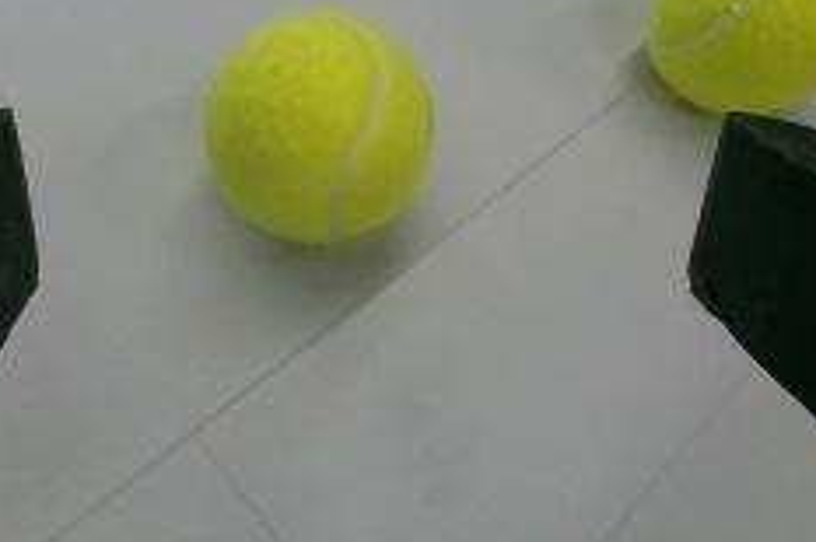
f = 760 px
1. Could you tell me whether the tennis ball at (316, 117) would fit into a gap 40mm wide?
[a] Yes
[b] No
b
2. The tennis ball at (316, 117) is how far from the camera?
[a] 191mm
[b] 125mm
a
